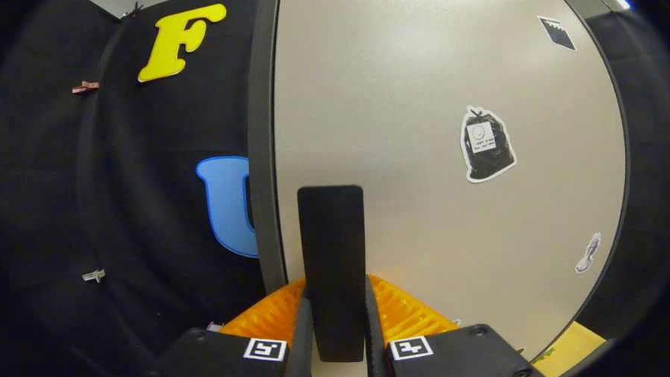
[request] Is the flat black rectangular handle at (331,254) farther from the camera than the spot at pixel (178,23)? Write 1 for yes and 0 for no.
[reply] 0
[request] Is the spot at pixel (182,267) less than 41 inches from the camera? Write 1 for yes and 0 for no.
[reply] 1
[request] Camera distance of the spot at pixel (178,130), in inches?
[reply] Roughly 22.7 inches.
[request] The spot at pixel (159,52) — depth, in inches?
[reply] Its depth is about 20.6 inches.
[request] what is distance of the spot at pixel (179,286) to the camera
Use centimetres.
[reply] Maybe 57.6 centimetres.
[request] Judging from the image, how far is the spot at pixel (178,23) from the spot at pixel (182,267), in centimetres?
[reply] The distance is about 89.6 centimetres.
